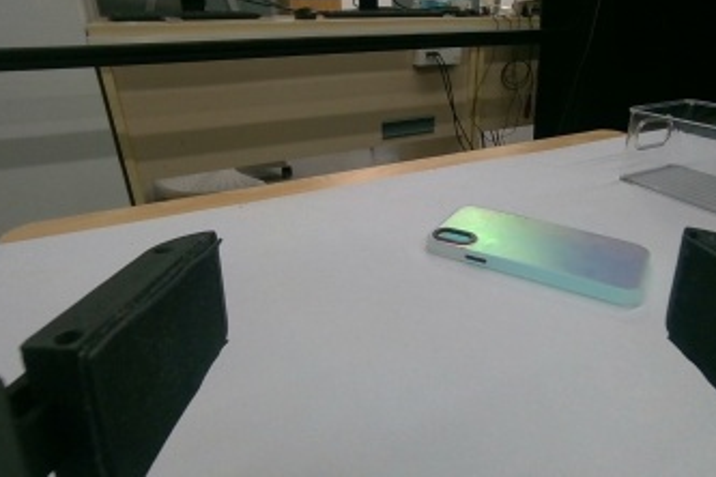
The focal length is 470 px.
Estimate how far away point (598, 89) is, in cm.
149.6
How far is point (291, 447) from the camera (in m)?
0.189
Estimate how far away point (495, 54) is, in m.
1.689
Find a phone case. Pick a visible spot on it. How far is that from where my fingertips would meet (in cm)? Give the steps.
Where the fingertips would meet: pixel (439, 245), depth ≈ 11.2 cm
Phone case: pixel (594, 265), depth ≈ 30.3 cm
Forward = object depth - fingertip depth = 30.3 - 11.2 = 19.1 cm
Right of the fingertips ≈ 12.0 cm
Down from the fingertips ≈ 2.4 cm
Total distance = √(forward² + right² + down²) = √(19.1² + 12.0² + 2.4²) = 22.7 cm
